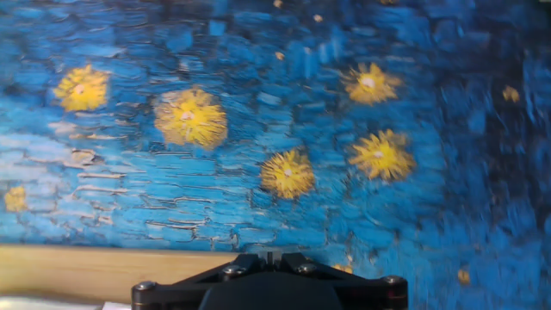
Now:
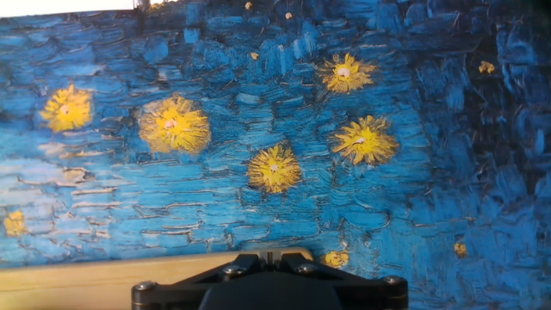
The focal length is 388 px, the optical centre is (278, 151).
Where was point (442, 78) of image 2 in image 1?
[466, 100]
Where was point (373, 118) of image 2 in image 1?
[393, 133]
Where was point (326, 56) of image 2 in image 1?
[352, 64]
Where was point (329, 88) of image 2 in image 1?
[352, 97]
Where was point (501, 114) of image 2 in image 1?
[520, 143]
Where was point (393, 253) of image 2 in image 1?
[397, 271]
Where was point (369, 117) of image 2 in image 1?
[389, 132]
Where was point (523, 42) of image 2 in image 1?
[550, 72]
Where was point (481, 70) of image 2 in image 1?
[506, 96]
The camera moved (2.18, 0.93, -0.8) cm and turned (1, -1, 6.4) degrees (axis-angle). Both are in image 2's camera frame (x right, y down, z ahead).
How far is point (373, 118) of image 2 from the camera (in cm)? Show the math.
Match in image 1: (393, 133)
Lens distortion: small
With the camera's turn undone = (393, 133) rotated by (-1, 1, -6.4) degrees = (398, 127)
Disparity in x = 398 - 373 = 25 px
Pixels from centre = 398 - 278 = 120 px
Depth = (focal length * move right - pixels from centre * move ahead) / disparity = (388 * 2.18 - 120 * (-0.8)) / 25 = (845.84 - (-96)) / 25 = 941.84 / 25 = 37.7 cm
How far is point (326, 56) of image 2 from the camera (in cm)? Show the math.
Match in image 1: (352, 64)
Lens distortion: small
With the camera's turn undone = (352, 64) rotated by (-1, 1, -6.4) degrees = (349, 63)
Disparity in x = 349 - 326 = 23 px
Pixels from centre = 349 - 278 = 71 px
Depth = (focal length * move right - pixels from centre * move ahead) / disparity = (388 * 2.18 - 71 * (-0.8)) / 23 = (845.84 - (-56.8)) / 23 = 902.64 / 23 = 39.2 cm
